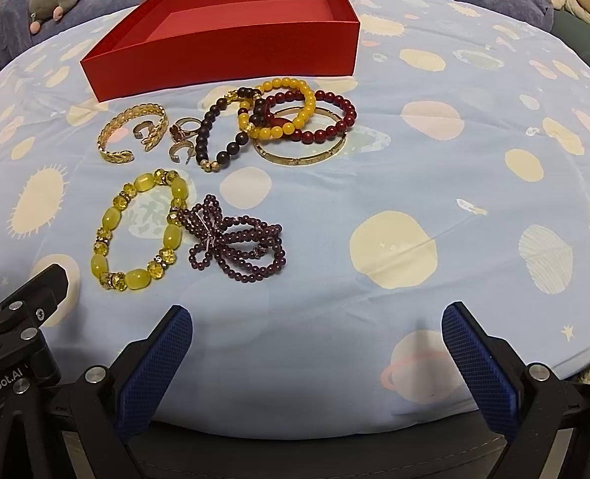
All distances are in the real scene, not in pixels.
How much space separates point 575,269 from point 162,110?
31.1 cm

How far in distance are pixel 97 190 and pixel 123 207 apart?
0.112ft

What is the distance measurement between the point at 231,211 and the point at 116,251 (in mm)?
73

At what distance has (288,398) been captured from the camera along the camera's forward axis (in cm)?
12.0

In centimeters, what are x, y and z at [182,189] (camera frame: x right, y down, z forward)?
(-6.5, -2.8, 16.9)

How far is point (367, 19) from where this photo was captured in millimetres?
301

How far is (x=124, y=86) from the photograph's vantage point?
222mm

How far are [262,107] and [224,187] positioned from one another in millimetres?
64

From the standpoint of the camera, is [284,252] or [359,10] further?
[359,10]

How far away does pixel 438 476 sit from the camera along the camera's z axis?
3.80 inches

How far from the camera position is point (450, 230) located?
0.509 feet

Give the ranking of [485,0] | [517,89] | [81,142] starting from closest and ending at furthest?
[81,142] < [517,89] < [485,0]

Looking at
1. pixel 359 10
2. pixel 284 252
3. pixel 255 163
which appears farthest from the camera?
pixel 359 10

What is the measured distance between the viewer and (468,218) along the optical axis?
0.159 metres

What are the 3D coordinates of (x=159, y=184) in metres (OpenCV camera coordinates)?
(-0.085, -0.033, 0.179)

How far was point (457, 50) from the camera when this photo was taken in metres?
0.266

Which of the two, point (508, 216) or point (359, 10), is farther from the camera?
point (359, 10)

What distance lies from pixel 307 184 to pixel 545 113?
10.25 inches

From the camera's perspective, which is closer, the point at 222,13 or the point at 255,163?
the point at 255,163

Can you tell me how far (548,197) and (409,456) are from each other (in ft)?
0.623

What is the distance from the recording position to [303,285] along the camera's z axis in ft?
0.473

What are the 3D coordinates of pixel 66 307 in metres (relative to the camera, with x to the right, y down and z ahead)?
(-0.131, 0.040, 0.139)

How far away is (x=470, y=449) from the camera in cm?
10.2
